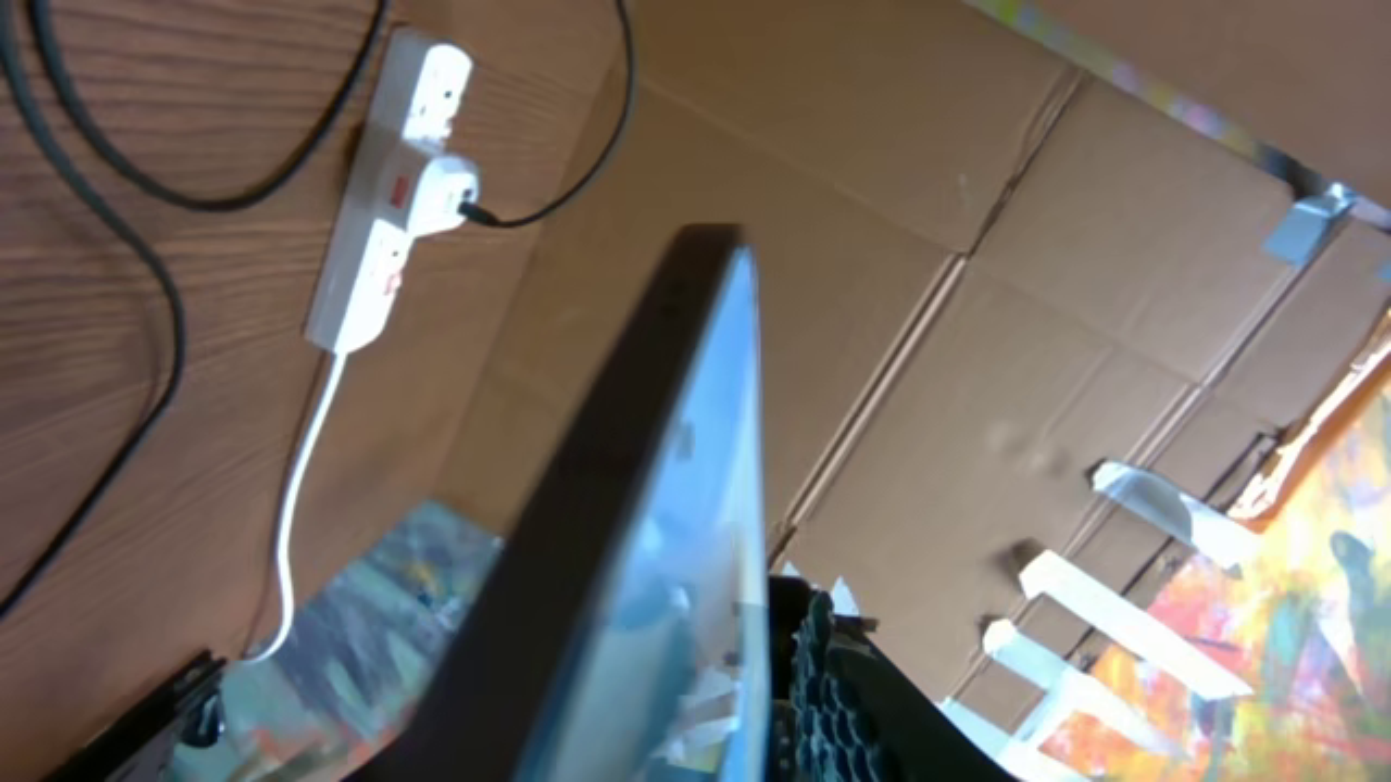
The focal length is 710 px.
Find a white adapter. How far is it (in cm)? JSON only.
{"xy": [414, 181], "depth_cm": 39.8}
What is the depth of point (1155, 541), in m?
0.850
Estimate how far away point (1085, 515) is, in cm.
85.2
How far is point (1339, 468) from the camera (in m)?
0.789
